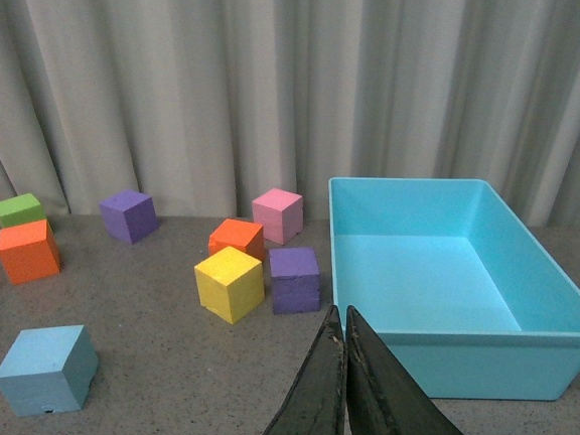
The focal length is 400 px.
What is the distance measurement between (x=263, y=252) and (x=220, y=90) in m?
0.262

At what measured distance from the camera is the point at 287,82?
0.621m

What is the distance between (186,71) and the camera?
59.9 centimetres

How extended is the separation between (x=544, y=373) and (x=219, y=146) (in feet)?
1.750

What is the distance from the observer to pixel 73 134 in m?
0.643

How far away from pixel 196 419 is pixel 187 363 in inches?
2.82

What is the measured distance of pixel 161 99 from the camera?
63.4 centimetres

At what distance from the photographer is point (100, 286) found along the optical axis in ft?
1.834

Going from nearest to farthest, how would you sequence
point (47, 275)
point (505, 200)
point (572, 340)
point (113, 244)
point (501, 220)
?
point (572, 340), point (501, 220), point (47, 275), point (113, 244), point (505, 200)

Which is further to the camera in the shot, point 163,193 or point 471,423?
point 163,193

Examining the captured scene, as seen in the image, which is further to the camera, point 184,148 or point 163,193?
point 163,193

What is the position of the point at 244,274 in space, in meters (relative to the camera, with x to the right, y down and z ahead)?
(-0.054, 0.067, 0.474)

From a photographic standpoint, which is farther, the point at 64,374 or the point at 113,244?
the point at 113,244

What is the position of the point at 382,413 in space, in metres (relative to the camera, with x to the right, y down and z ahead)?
(0.015, 0.032, 0.064)

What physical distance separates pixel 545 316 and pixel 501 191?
12.79 inches

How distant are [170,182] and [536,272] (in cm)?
56.9

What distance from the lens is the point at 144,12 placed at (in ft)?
1.885

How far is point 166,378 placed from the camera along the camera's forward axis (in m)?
0.419

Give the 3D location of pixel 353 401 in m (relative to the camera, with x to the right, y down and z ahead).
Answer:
(0.012, 0.036, 0.077)

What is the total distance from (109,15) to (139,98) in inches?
4.75

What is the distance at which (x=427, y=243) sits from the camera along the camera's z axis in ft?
2.083

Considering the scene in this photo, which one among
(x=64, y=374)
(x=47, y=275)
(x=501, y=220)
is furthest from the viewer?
(x=47, y=275)

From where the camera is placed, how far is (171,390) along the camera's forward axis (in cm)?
40.7
